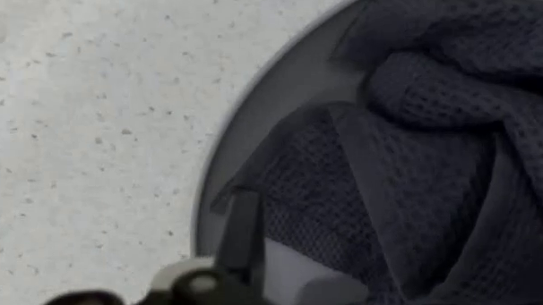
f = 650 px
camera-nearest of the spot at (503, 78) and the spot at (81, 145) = the spot at (503, 78)
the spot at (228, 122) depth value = 241 millimetres
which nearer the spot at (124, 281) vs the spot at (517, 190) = the spot at (517, 190)
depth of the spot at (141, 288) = 306 millimetres
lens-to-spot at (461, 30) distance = 215 millimetres
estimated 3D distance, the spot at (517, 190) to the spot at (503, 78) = 38 millimetres
